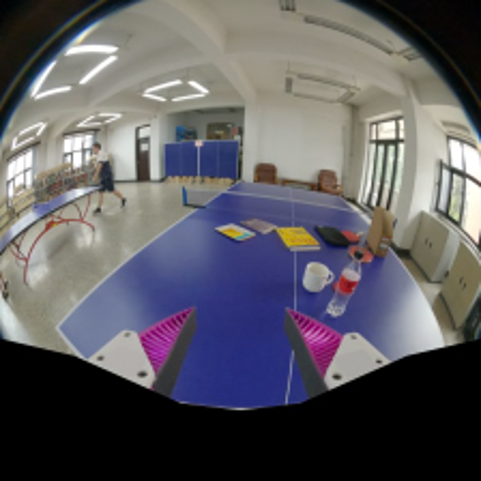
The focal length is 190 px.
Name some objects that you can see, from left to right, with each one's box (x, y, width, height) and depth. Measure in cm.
1. blue folding partition: [165, 140, 73, 38]; 619.7 cm
2. yellow book: [215, 223, 41, 17]; 113.4 cm
3. grey book: [240, 219, 37, 15]; 122.3 cm
4. brown armchair: [253, 163, 24, 22]; 590.7 cm
5. yellow book: [277, 228, 43, 23]; 104.6 cm
6. white mug: [303, 262, 30, 30]; 62.6 cm
7. black pouch: [316, 225, 34, 22]; 112.0 cm
8. brown armchair: [318, 170, 26, 25]; 572.2 cm
9. clear plastic bottle: [326, 251, 37, 67]; 48.4 cm
10. red table tennis paddle: [341, 230, 20, 13]; 113.3 cm
11. red table tennis paddle: [348, 245, 26, 19]; 89.7 cm
12. brown cardboard box: [367, 206, 26, 52]; 90.3 cm

